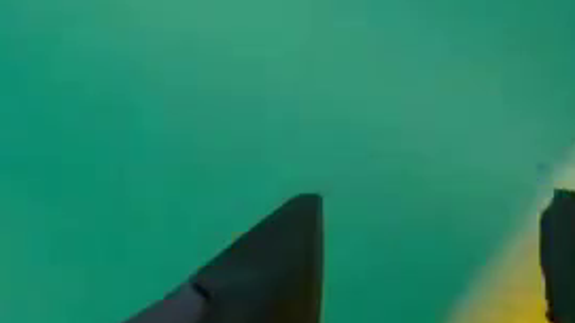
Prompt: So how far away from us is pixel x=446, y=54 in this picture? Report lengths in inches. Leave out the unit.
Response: 10.1

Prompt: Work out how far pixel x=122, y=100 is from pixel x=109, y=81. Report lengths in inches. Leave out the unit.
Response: 0.4

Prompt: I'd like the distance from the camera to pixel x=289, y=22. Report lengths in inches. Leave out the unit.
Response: 11.1

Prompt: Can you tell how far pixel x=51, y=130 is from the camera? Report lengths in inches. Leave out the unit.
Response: 12.4

